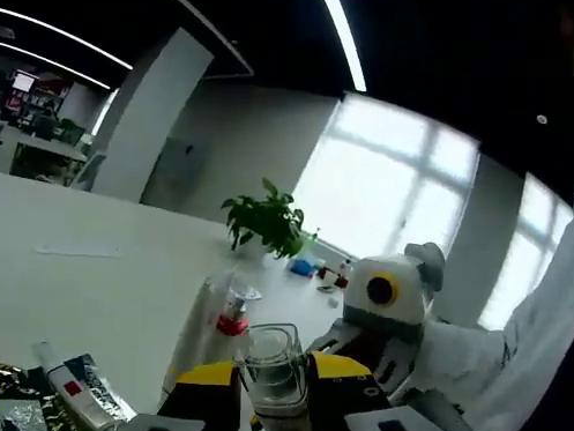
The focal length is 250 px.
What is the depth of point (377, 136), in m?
2.38
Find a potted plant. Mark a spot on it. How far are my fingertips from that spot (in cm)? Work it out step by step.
Where the fingertips would meet: pixel (268, 337), depth ≈ 12.4 cm
Potted plant: pixel (269, 220), depth ≈ 104.3 cm
Forward = object depth − fingertip depth = 104.3 − 12.4 = 91.9 cm
Right of the fingertips ≈ -1.3 cm
Down from the fingertips ≈ -14.8 cm
Straight-line distance = √(forward² + right² + down²) = √(91.9² + (-1.3)² + (-14.8)²) = 93.1 cm
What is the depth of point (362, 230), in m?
2.39
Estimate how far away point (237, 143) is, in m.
3.09
